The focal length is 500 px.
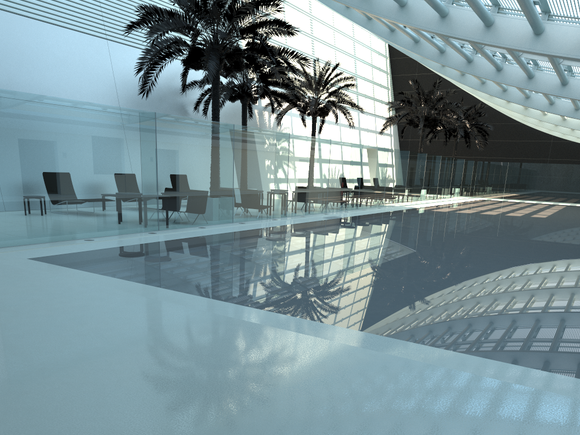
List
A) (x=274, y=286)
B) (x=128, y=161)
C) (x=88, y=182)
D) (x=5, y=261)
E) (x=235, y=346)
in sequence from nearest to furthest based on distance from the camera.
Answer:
(x=235, y=346) → (x=274, y=286) → (x=5, y=261) → (x=88, y=182) → (x=128, y=161)

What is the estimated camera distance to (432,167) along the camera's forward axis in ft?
98.1

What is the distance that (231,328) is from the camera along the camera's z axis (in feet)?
16.3

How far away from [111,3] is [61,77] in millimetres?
4008

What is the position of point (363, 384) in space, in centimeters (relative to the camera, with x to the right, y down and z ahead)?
(57, 127, 373)

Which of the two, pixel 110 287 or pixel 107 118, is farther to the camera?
pixel 107 118

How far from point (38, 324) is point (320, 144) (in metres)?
14.6

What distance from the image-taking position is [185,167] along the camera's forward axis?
1284 centimetres

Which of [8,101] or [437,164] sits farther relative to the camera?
[437,164]

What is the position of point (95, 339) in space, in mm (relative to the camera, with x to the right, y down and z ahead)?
(-1778, 1101, 4481)

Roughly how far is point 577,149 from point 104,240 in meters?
36.3

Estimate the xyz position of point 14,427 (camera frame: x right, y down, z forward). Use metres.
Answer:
(-1.67, 1.25, 2.88)

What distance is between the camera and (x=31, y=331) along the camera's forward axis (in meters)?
4.63

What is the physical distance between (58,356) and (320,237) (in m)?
8.99

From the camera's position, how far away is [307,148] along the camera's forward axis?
17.8 meters

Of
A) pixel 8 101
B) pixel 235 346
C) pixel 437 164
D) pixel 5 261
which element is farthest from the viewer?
pixel 437 164

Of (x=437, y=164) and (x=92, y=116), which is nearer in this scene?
(x=92, y=116)

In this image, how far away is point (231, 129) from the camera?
14.3 metres

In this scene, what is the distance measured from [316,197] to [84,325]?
14.2 metres

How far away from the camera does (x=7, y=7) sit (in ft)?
53.9

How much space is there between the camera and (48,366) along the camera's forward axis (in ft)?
12.5

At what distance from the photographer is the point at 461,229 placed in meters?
16.2

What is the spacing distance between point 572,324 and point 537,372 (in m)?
1.94
